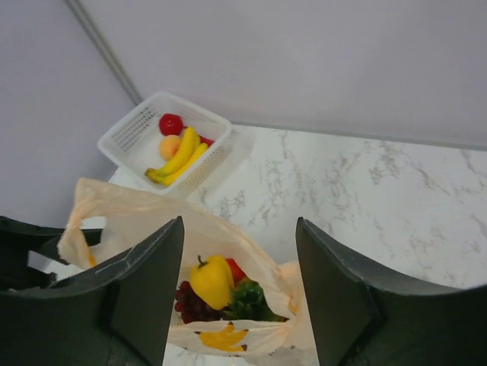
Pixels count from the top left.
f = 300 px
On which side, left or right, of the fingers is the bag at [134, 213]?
Pretty sure it's left.
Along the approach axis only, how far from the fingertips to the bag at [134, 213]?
11.8 cm.
